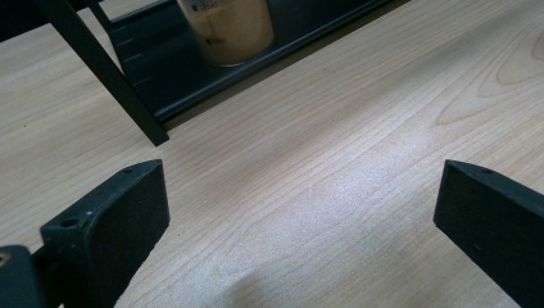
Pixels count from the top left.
**Verify: the point at <297, 135> has smaller depth from the camera than the point at <40, 112>. Reply YES or NO.**
YES.

**How far off is the point at <444, 30> from whoever took this picture in centimetres? Tell me briefly.**
About 25.4 centimeters from the camera.

**please estimate depth for the point at <526, 263>
(Unit: centimetres) Answer in a sentence.**
It's roughly 6.3 centimeters from the lens.

**What depth would a depth sensor at the camera report for the point at <198, 199> in centimetres? Tell me briefly.**
Roughly 19.1 centimeters from the viewpoint.

**Which of these is closer to the viewer: the point at <220, 90> or the point at <352, 107>? Tell me briefly.**
The point at <352, 107>.

